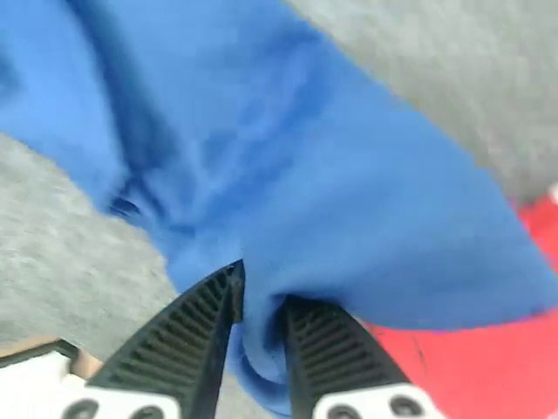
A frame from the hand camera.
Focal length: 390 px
1. Depth of the surface at column 339, row 354 from the viewer?
A) 49 mm
B) 91 mm
C) 170 mm
B)
2. camera to the surface at column 275, row 34 distance pls
A) 188 mm
B) 92 mm
A)
3. Is the surface at column 121, row 271 further away from the camera than the surface at column 293, row 331?
A) No
B) Yes
B)
4. depth of the surface at column 53, row 124
A) 193 mm
B) 80 mm
C) 124 mm
A)
5. So how far away from us is the surface at column 507, row 103 in this picture?
A) 113 mm
B) 58 mm
C) 221 mm
D) 430 mm
C)
6. what is distance of the surface at column 401, row 393 to the camera
A) 157 mm
B) 76 mm
B)
